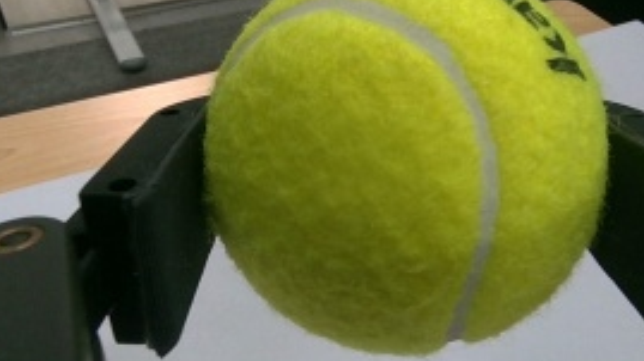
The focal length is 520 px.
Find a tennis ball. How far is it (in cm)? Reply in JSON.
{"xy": [408, 137], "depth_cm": 7.2}
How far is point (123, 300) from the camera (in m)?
0.080
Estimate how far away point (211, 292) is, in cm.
28.9
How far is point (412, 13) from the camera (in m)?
0.075
